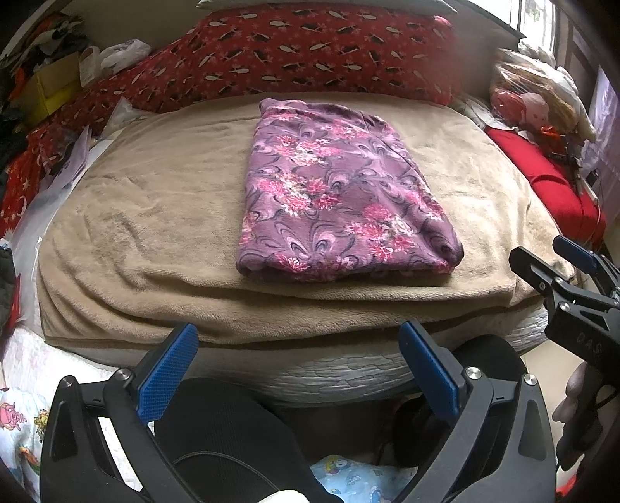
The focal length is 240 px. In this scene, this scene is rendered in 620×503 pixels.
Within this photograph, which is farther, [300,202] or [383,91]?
[383,91]

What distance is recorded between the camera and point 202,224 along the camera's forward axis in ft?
0.82

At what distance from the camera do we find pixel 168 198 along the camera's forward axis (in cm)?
27.6

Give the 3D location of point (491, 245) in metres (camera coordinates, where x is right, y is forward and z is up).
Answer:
(0.247, 0.235, 0.011)

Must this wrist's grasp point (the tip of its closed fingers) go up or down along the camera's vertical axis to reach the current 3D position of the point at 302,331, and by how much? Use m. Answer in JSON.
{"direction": "down", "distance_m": 0.033}

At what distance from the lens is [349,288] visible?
0.681 ft

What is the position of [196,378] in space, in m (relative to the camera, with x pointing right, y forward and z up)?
(-0.114, 0.223, -0.139)

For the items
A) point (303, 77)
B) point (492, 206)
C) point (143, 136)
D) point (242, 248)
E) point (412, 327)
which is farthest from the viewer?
point (303, 77)

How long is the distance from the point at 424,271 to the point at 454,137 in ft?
1.23

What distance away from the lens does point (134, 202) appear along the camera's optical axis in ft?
0.91

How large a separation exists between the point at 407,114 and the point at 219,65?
0.51 metres

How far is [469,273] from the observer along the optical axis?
0.726ft

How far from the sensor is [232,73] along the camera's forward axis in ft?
1.63

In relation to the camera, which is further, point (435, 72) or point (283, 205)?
point (435, 72)

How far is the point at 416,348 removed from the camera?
87mm

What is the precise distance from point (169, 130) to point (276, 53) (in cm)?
34.9

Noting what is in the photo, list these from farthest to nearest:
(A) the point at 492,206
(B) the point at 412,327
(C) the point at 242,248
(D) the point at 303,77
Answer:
(D) the point at 303,77 → (A) the point at 492,206 → (C) the point at 242,248 → (B) the point at 412,327

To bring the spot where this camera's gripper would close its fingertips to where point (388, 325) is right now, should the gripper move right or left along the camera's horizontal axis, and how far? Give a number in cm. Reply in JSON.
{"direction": "right", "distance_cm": 8.5}

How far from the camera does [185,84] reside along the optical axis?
49.6 centimetres

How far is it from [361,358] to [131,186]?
401 millimetres

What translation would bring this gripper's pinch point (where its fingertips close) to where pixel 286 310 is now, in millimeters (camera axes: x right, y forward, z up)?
(-11, 78, -15)

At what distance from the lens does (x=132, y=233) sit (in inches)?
9.64

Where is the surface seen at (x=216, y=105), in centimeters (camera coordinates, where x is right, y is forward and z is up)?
(-19.8, 46.4, 35.6)

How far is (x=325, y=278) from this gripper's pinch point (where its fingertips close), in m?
0.08

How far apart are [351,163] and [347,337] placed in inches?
7.19

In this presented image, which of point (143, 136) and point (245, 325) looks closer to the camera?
point (245, 325)

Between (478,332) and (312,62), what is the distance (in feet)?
2.29
